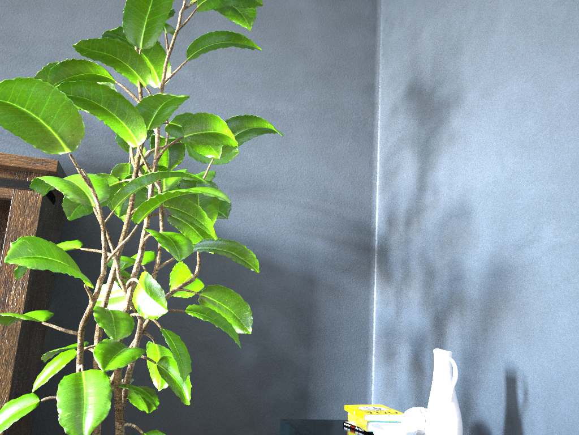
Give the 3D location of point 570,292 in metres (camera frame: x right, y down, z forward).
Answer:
(0.69, 0.16, 1.23)

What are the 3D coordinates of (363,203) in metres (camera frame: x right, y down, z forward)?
(0.35, -0.10, 2.39)

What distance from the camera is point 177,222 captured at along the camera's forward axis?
1.43 m

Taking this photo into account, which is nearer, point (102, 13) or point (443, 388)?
point (443, 388)

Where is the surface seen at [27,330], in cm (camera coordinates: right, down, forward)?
(-84, 34, 162)

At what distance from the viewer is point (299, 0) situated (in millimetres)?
2501

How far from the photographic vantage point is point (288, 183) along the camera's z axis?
230 centimetres

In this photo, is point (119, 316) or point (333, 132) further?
point (333, 132)

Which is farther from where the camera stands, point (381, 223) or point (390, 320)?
point (381, 223)

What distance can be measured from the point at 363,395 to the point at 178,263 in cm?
107

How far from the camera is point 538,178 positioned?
1.38 metres

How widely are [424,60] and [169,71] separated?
106 centimetres

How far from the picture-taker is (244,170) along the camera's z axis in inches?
89.0

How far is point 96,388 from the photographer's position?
3.38ft

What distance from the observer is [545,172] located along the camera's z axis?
1359 mm

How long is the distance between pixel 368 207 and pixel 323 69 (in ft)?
2.34

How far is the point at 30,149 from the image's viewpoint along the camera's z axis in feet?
6.68

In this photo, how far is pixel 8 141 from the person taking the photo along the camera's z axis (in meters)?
2.02

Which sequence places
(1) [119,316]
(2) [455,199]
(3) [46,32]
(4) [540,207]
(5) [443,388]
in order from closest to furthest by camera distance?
(1) [119,316], (5) [443,388], (4) [540,207], (2) [455,199], (3) [46,32]

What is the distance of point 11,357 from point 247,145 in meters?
1.27

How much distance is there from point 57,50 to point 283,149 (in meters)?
1.05

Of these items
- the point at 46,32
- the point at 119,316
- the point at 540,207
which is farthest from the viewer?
the point at 46,32

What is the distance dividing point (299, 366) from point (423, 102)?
1231mm
